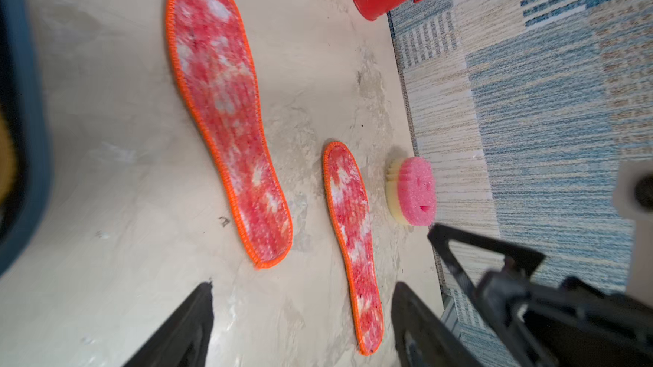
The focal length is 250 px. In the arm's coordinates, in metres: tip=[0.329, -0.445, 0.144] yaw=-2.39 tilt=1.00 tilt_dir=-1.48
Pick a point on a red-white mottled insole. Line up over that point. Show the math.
Red-white mottled insole: pixel (210, 53)
Where the gripper would land: (188, 258)
Gap right in the image ≈ -0.005 m, ignoring height (the point only appears right of the landing spot because of the viewpoint)
Gap up in the image ≈ 0.148 m
Image right, in the arm's axes = (cos(yaw), sin(yaw)) = (cos(-2.39), sin(-2.39)) = (-0.731, -0.683)
Image up, in the arm's axes = (-sin(yaw), cos(yaw)) = (0.683, -0.731)
Move = gap right × image right + gap up × image up = -0.005 × (-0.731, -0.683) + 0.148 × (0.683, -0.731) = (0.105, -0.105) m
Target = tip + move = (0.329, -0.445) + (0.105, -0.105) = (0.434, -0.550) m
Length of the move = √(0.105² + (-0.105)²) = 0.148 m
Lined up before the move (within 0.02 m)? 0.148 ≥ 0.02, so no
